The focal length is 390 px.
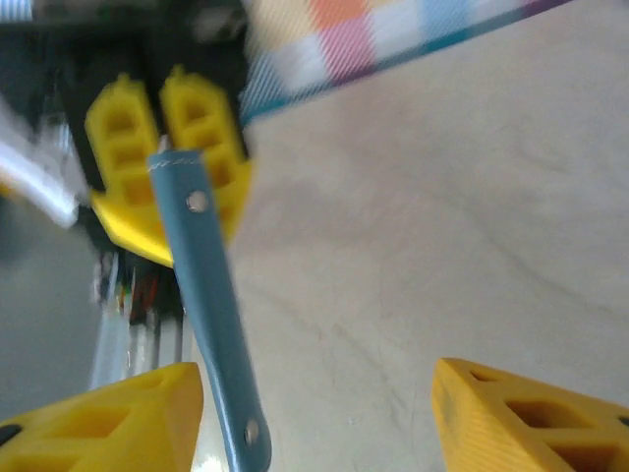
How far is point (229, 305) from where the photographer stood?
4.58 inches

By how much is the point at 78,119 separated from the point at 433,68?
61.0cm

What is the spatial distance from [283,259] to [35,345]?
1.165 feet

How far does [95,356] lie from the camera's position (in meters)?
0.472

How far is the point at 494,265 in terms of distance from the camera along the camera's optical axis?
39.2cm

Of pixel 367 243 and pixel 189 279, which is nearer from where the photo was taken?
pixel 189 279

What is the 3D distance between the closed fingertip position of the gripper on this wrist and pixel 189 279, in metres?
0.047

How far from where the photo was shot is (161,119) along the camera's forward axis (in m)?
0.145

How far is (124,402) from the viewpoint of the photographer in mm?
72

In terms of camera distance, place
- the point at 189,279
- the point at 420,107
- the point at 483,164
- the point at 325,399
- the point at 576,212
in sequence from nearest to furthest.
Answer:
1. the point at 189,279
2. the point at 325,399
3. the point at 576,212
4. the point at 483,164
5. the point at 420,107

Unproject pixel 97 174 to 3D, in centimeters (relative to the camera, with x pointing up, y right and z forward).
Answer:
(2.0, -6.9, 12.5)

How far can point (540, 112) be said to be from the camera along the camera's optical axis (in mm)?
497

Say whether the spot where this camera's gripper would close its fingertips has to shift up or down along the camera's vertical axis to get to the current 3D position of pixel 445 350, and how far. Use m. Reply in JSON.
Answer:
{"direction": "down", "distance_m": 0.070}

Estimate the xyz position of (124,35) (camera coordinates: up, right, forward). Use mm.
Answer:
(70, -65, 134)

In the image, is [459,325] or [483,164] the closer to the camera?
[459,325]

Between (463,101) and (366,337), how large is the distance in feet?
1.230

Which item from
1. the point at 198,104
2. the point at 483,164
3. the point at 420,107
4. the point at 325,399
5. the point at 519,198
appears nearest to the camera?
the point at 198,104

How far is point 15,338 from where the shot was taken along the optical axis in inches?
20.80

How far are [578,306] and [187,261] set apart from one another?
368 millimetres

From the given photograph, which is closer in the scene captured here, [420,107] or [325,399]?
[325,399]

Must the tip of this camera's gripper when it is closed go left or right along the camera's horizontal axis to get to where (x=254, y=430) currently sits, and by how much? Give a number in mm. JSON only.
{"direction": "left", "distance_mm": 19}

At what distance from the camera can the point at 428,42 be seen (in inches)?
27.29

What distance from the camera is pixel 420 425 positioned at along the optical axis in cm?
32.7

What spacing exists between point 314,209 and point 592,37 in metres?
0.475

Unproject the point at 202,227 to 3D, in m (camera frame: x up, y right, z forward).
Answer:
(0.003, -0.032, 0.114)

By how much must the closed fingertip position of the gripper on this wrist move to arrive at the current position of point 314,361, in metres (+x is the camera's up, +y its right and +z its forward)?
(-0.089, 0.003, 0.294)

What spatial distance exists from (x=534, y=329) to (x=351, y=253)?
0.651 ft
